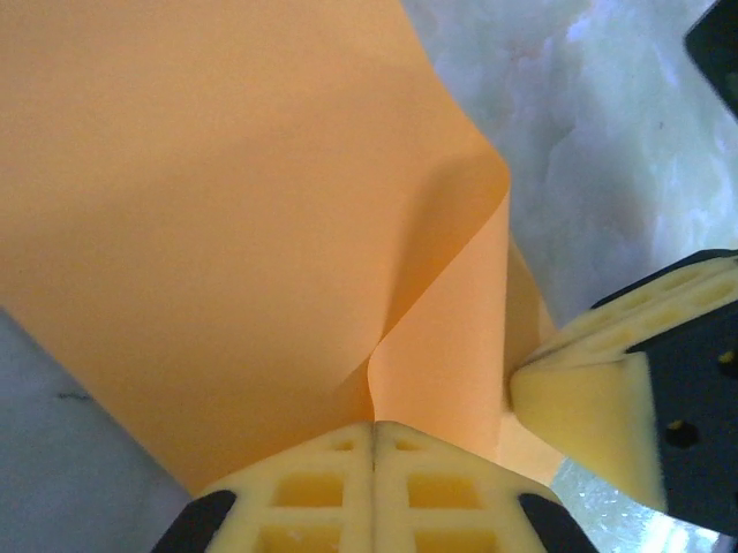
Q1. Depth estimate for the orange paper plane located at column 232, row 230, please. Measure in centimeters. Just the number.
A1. 8.1

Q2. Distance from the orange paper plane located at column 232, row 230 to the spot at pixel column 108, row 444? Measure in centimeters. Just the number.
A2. 4.0

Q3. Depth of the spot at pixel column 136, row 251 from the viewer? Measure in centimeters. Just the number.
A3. 7.2

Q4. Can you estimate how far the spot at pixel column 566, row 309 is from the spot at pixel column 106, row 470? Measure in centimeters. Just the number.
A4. 13.0

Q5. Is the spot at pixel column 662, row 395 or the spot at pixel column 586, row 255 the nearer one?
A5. spot at pixel column 662, row 395

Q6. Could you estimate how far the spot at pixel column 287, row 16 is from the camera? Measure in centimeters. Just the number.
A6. 8.8

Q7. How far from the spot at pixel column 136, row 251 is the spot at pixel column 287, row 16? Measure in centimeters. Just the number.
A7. 5.4

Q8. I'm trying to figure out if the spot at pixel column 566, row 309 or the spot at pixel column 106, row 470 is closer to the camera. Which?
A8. spot at pixel column 106, row 470

